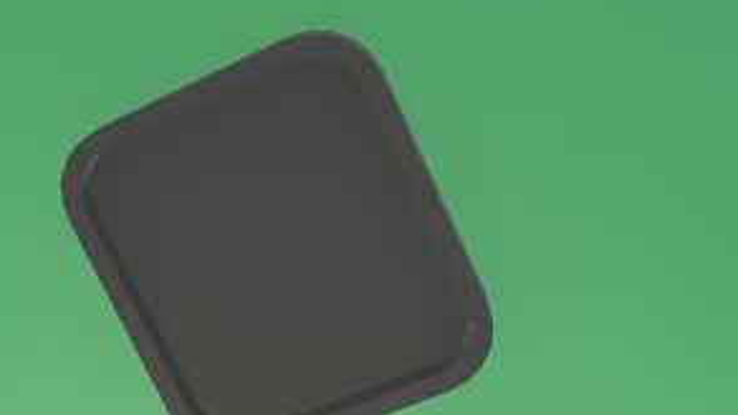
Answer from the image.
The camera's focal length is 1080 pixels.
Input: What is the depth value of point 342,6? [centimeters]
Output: Somewhere near 35 centimeters.
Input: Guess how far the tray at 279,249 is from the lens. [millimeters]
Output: The camera is 365 millimeters from the tray at 279,249.
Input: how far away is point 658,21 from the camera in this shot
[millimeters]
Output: That's 343 millimeters.
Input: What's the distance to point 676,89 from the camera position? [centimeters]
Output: Close to 35 centimeters.
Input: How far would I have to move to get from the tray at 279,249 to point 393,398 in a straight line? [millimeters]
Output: About 62 millimeters.
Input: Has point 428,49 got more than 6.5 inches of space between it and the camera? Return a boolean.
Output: true
